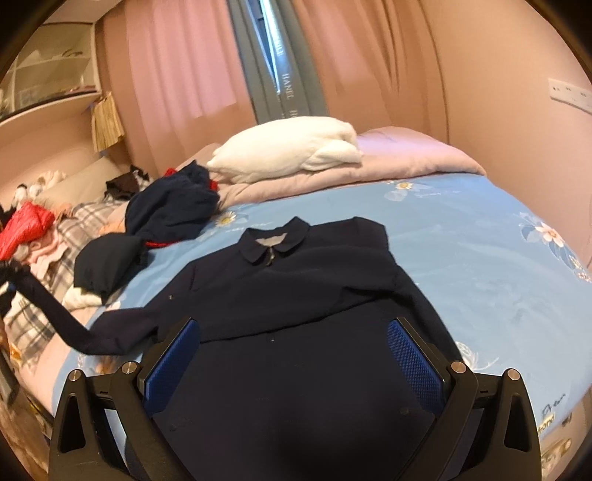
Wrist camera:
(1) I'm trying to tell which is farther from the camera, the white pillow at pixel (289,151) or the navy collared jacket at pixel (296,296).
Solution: the white pillow
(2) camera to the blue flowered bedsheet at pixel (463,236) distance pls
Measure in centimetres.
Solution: approximately 39.4 cm
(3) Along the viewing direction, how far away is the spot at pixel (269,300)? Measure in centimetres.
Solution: approximately 34.9 cm
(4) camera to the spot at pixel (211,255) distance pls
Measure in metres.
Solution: approximately 0.544 m
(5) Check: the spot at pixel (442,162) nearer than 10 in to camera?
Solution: no
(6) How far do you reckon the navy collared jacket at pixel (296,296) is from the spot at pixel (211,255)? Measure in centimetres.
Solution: approximately 29.9 cm
